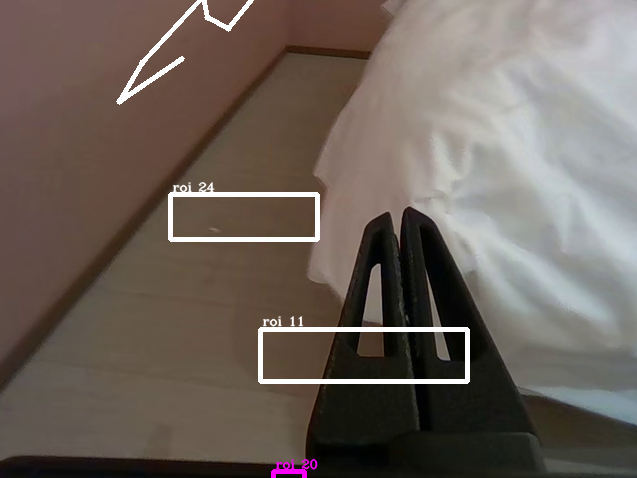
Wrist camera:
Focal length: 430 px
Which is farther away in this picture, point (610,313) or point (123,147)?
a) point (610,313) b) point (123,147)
b

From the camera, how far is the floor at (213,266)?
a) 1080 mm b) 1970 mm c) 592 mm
a

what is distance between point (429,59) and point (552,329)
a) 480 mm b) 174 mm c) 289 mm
c

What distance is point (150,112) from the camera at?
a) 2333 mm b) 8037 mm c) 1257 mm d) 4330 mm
c

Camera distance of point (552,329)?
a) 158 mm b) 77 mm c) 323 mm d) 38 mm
c

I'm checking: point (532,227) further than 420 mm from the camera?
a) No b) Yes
a

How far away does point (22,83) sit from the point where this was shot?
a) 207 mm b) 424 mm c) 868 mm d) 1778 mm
c

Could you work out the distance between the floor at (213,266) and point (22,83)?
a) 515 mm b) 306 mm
a

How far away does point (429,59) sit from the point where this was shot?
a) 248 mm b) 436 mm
b

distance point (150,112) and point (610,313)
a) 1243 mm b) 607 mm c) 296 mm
a

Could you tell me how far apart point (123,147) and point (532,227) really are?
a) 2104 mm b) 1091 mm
b

